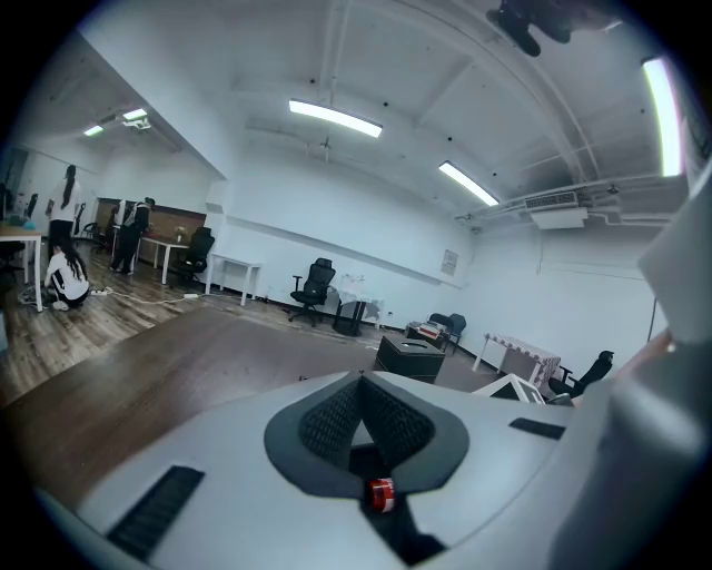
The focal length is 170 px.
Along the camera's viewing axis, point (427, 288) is 415.7 centimeters out.
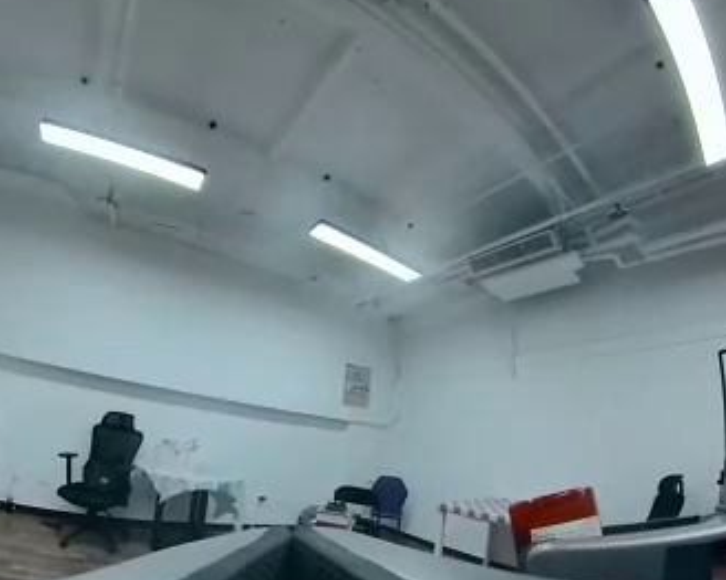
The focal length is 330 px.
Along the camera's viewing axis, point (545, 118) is 255.2 centimeters out.
